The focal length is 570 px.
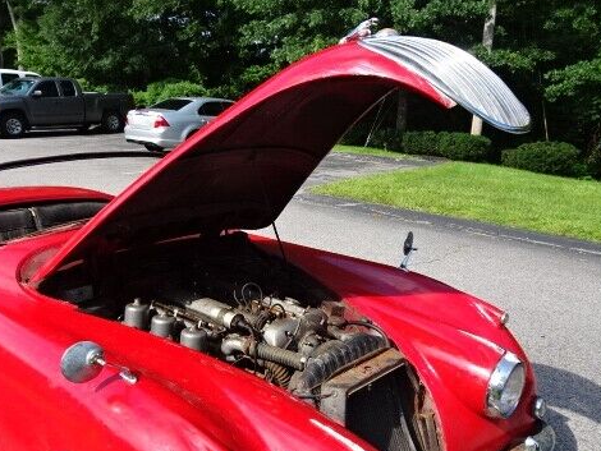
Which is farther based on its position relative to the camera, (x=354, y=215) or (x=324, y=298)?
(x=354, y=215)

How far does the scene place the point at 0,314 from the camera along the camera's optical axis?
219cm

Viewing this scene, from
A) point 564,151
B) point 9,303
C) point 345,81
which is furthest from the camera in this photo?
point 564,151

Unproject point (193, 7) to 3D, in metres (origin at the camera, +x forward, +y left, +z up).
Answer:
(23.62, 4.37, 8.92)

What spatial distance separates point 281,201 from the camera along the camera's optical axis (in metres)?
3.19

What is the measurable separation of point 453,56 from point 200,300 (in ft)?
5.00

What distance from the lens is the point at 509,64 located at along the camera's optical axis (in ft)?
57.7

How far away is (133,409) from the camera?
1.67 meters

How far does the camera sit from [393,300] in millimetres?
2729

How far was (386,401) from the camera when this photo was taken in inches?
87.0

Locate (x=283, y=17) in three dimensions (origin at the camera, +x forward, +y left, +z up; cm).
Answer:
(1912, 58, 687)

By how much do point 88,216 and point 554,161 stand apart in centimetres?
1527

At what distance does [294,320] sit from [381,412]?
0.53 m

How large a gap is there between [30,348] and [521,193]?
10.7 metres

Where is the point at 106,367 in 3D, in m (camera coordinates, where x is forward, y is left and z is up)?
(1.80, 0.62, -0.45)

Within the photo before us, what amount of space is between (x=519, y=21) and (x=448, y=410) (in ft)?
66.0

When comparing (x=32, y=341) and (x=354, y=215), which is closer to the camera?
(x=32, y=341)

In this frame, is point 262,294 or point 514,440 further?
point 262,294

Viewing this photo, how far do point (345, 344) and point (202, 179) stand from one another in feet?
3.08

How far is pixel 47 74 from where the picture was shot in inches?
1066

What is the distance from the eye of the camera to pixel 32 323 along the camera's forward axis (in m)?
2.11

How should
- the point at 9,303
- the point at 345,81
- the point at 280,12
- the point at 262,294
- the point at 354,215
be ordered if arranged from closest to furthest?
the point at 345,81, the point at 9,303, the point at 262,294, the point at 354,215, the point at 280,12

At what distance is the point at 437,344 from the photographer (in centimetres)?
240
